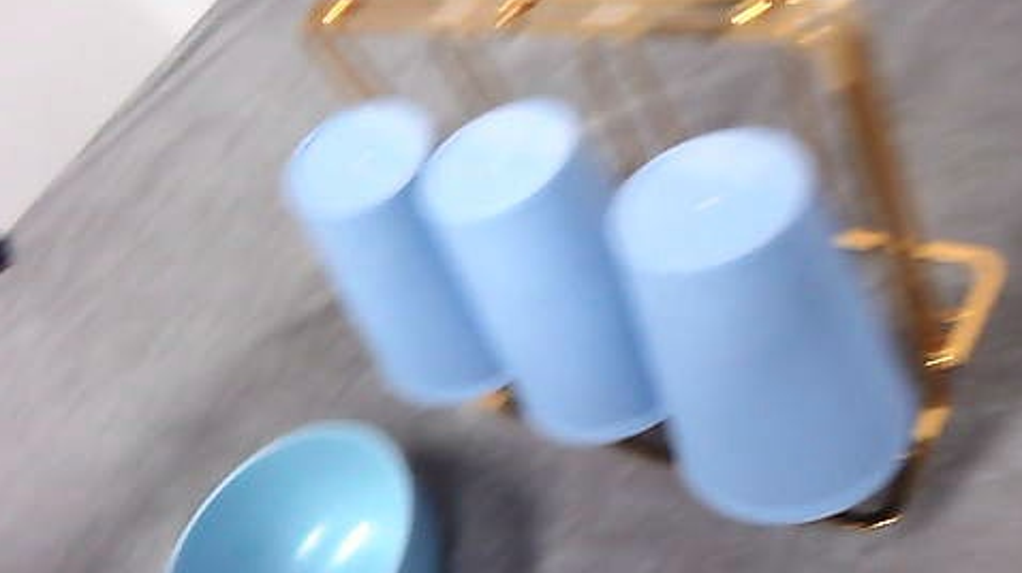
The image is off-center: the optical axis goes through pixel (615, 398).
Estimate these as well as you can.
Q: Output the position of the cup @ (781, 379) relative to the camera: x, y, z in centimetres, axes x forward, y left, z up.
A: 27.5, -4.7, 0.6
